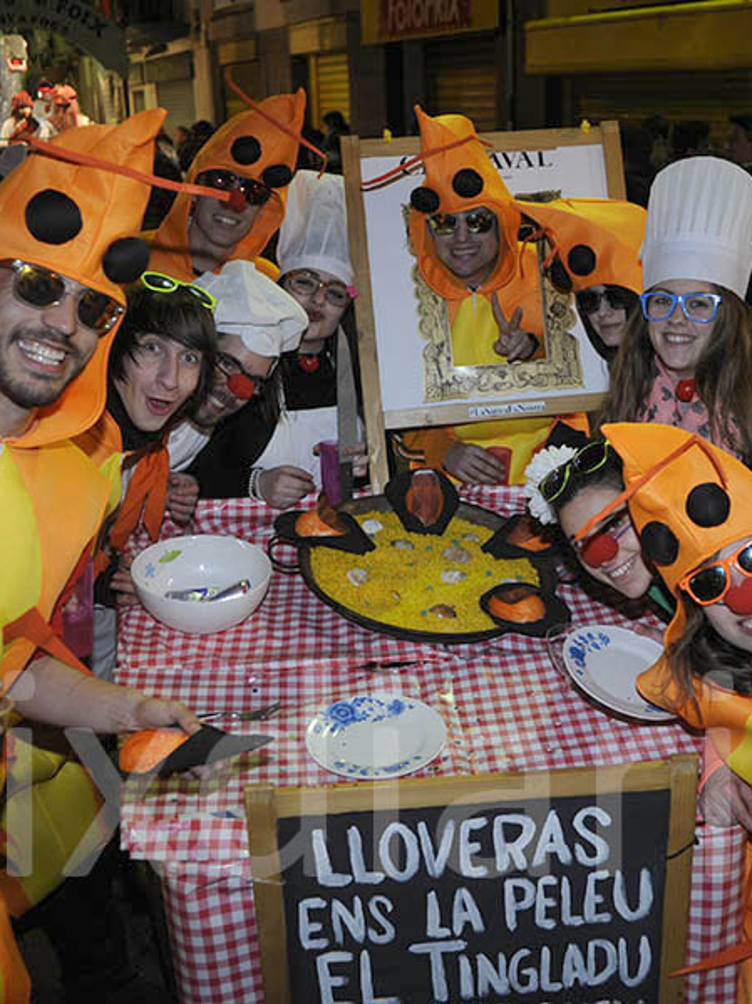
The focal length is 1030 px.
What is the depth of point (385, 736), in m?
2.076
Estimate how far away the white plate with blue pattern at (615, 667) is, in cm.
235.7
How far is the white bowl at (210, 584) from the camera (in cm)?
263.3
